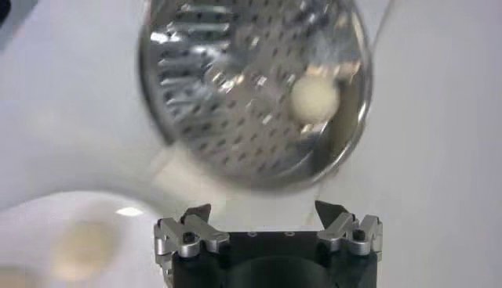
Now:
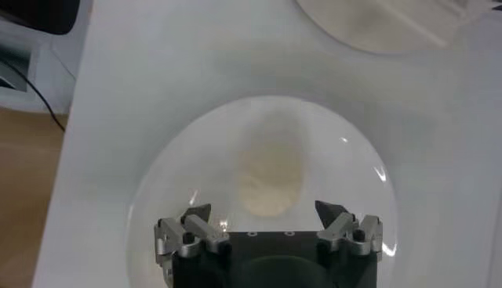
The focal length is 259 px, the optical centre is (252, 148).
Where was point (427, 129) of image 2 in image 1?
[237, 224]
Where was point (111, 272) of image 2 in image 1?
out of view
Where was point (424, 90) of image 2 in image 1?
[240, 196]
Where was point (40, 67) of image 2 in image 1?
out of view
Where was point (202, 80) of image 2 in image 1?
[58, 163]
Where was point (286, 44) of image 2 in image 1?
[137, 148]
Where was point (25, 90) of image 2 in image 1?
out of view
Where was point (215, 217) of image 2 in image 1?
[35, 270]
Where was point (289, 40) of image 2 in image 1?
[140, 145]
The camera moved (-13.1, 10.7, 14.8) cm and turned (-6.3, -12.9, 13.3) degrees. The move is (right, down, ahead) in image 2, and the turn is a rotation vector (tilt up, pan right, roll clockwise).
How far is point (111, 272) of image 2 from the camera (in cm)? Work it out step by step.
In image 1: out of view, so can't triangulate
Estimated depth ~ 26.5 cm
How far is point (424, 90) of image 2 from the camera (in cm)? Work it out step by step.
In image 1: (240, 196)
Lens distortion: small
Corrected for the turn = (240, 196) rotated by (6.3, 12.9, -13.3) degrees = (306, 162)
Disparity in x = 306 - 424 = -118 px
Pixels from centre = 306 - 252 = 54 px
Depth = (focal length * move right - pixels from centre * move ahead) / disparity = (259 * (-13.1) - 54 * 14.8) / (-118) = (-3392.9 - 799.2) / (-118) = -4192.1 / (-118) = 35.5 cm
